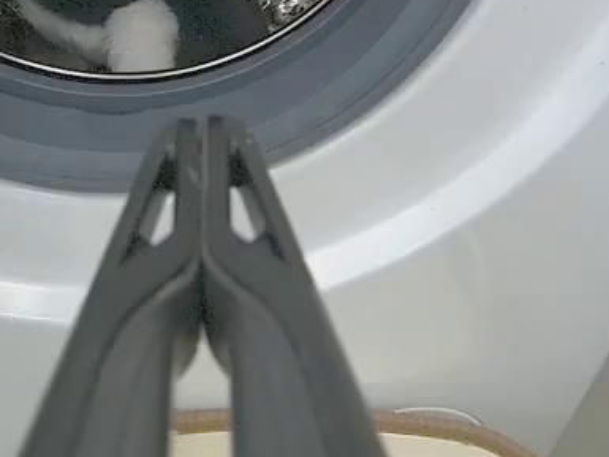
the spot at pixel (419, 119) camera distance = 39 centimeters
the spot at pixel (239, 86) camera depth = 41 centimeters
the spot at pixel (598, 138) distance from viewpoint = 39 centimeters
the spot at pixel (396, 204) depth estimate = 42 centimeters
the spot at pixel (78, 29) vs the spot at pixel (443, 49) nearer = the spot at pixel (443, 49)
the spot at pixel (223, 33) range from camera = 53 centimeters
